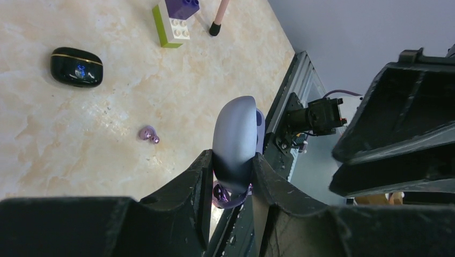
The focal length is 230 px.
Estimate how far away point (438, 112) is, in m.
0.134
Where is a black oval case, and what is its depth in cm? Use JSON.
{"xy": [76, 65], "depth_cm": 26.6}
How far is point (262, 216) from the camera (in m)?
0.084
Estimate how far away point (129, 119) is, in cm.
32.6
